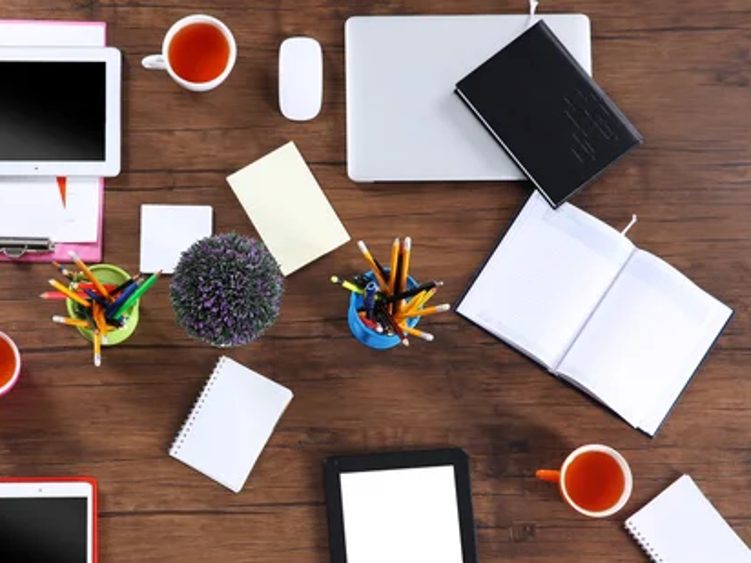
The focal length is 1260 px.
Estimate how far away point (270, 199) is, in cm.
165.5
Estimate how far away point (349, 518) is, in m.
1.612
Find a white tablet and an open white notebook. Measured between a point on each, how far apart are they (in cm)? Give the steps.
White tablet: pixel (24, 112), depth ≈ 162.7 cm
Open white notebook: pixel (596, 310), depth ≈ 164.0 cm
Offset in the image plane ≈ 78.4 cm
Depth offset = 164.0 - 162.7 = 1.3 cm
Total distance = √(offset in the image plane² + depth offset²) = √(78.4² + 1.3²) = 78.4 cm
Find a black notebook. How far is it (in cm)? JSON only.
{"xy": [547, 113], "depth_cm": 165.2}
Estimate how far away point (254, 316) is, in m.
1.499
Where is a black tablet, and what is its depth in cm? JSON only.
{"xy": [403, 547], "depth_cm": 160.8}
